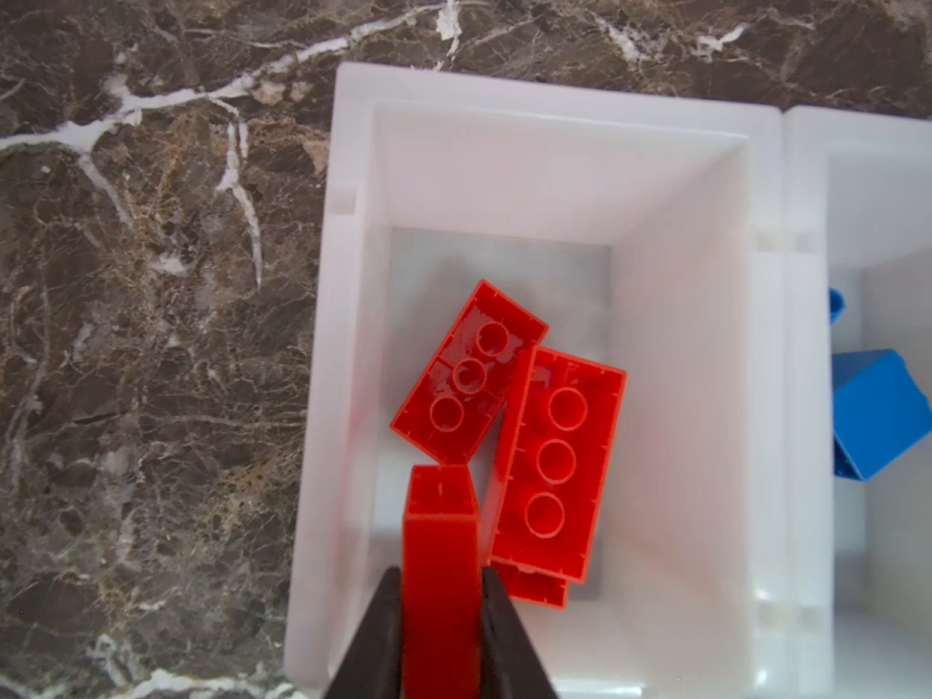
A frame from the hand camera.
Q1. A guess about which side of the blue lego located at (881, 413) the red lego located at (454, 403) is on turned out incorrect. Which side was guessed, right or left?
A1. Right.

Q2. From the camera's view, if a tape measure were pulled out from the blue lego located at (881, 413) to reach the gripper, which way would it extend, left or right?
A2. Left.

